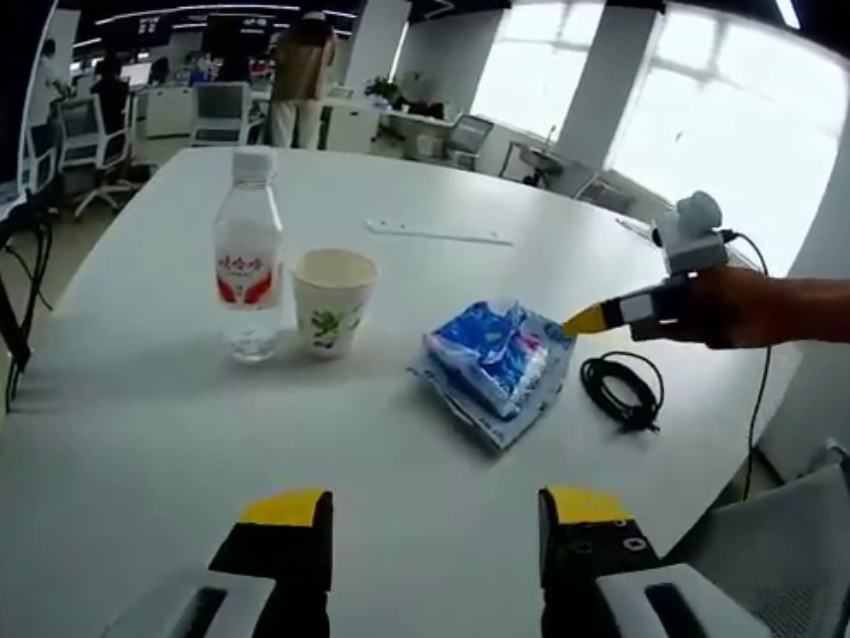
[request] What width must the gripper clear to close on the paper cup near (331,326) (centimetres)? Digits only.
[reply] 6.0
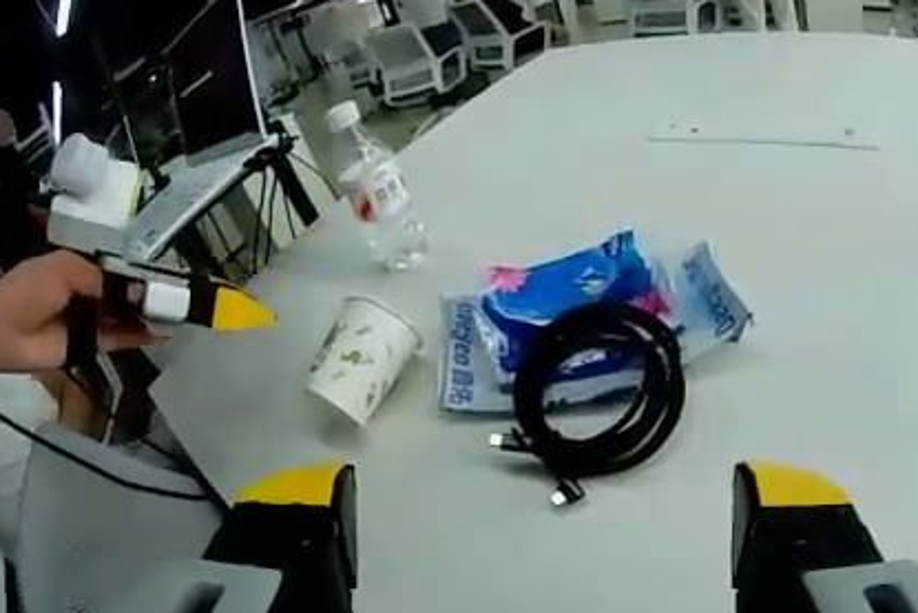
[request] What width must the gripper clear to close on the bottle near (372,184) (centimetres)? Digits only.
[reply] 5.5
